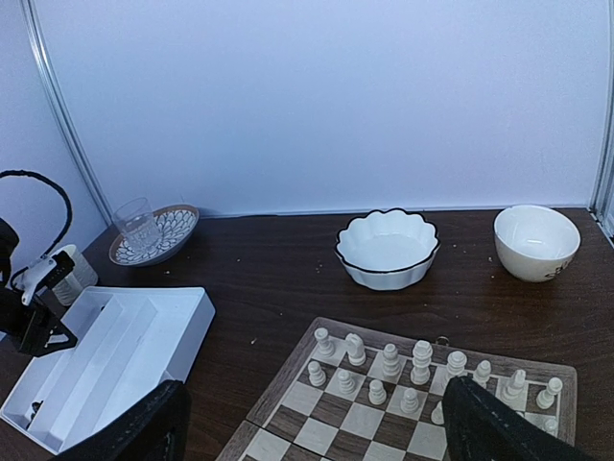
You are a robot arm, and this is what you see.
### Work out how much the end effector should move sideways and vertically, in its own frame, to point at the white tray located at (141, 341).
Left 23.9 cm and down 21.3 cm.

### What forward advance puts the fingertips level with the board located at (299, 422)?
10.2 cm.

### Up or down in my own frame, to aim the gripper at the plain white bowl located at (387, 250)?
Down.

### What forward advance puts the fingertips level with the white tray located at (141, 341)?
23.1 cm.

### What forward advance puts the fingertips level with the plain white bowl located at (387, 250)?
34.7 cm.

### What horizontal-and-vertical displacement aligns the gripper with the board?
Left 1.3 cm and down 17.3 cm.

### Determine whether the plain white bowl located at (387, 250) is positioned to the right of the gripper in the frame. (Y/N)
Y.

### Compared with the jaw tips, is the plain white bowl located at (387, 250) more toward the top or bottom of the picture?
Top.

